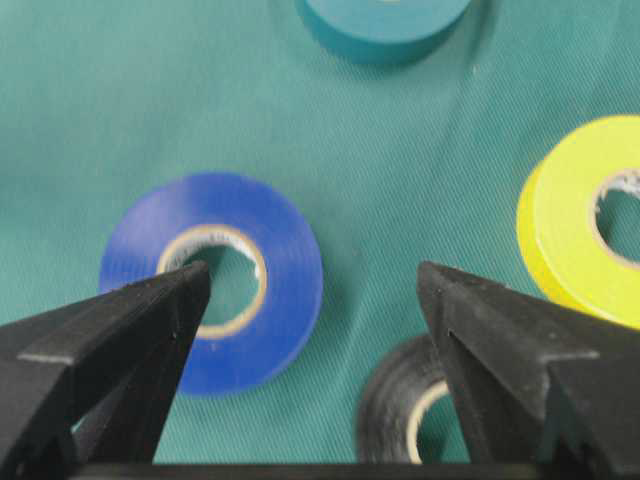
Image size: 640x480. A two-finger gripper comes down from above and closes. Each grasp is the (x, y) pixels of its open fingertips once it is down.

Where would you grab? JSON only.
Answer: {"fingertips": [[214, 286], [327, 204]]}

